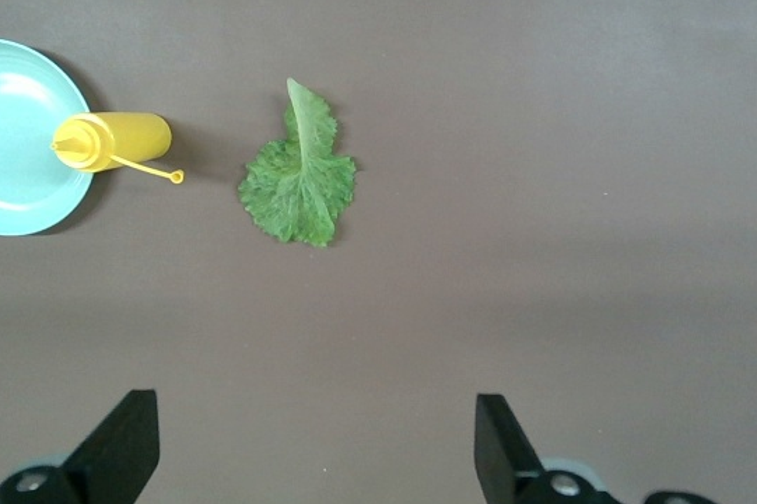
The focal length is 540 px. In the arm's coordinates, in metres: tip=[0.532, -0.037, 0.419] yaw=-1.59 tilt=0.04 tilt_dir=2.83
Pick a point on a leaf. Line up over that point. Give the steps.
Leaf: pixel (295, 189)
Going straight down, the gripper lands at: (348, 204)
Gap right in the picture ≈ -0.054 m
Gap up in the picture ≈ 0.018 m
Picture right, in the arm's axes = (cos(yaw), sin(yaw)) = (cos(-1.59), sin(-1.59)) = (-0.019, -1.000)
Picture up, in the arm's axes = (-sin(yaw), cos(yaw)) = (1.000, -0.019)
Move = gap right × picture right + gap up × picture up = -0.054 × (-0.019, -1.000) + 0.018 × (1.000, -0.019) = (0.019, 0.054) m
Goal = tip + move = (0.532, -0.037) + (0.019, 0.054) = (0.551, 0.017) m
Length of the move = √(0.019² + 0.054²) = 0.057 m
Lined up already (within 0.02 m)? 0.057 ≥ 0.02, so no
